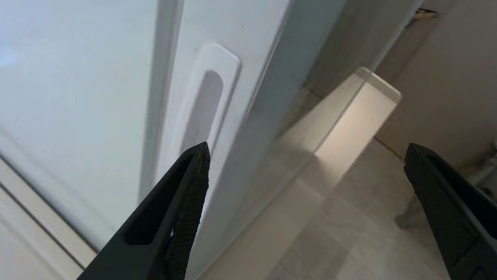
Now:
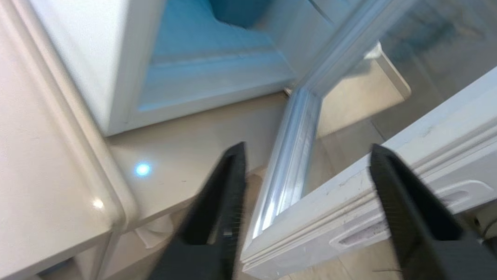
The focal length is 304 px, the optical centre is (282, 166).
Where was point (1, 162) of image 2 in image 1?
out of view
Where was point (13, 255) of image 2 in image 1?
out of view
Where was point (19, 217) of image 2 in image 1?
out of view
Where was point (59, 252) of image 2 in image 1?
out of view
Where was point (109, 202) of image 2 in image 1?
out of view
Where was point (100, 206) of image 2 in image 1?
out of view
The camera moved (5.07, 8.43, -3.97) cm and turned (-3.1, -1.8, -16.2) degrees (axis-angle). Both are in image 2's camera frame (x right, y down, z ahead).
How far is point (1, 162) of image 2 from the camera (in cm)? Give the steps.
In image 1: out of view, so can't triangulate
Depth by eye ≈ 32.4 cm
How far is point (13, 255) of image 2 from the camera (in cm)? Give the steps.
In image 1: out of view, so can't triangulate
Depth by eye ≈ 29.4 cm
